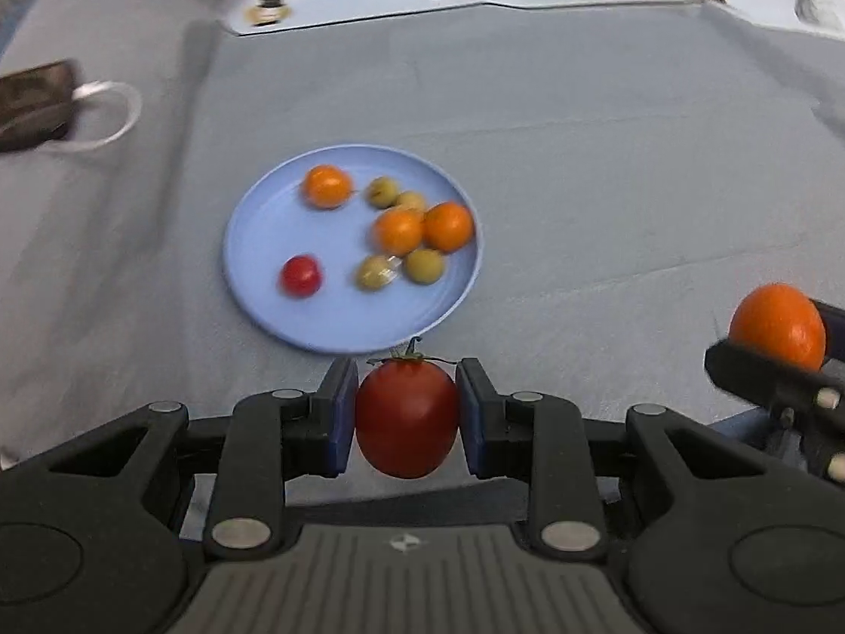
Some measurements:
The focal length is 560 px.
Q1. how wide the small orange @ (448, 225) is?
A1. About 3.7 cm.

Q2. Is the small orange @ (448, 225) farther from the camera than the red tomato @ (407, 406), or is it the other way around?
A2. The farther one is the small orange.

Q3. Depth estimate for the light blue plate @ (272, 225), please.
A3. Approximately 44.2 cm.

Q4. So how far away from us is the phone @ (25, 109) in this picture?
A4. It's roughly 30.1 cm from the lens.

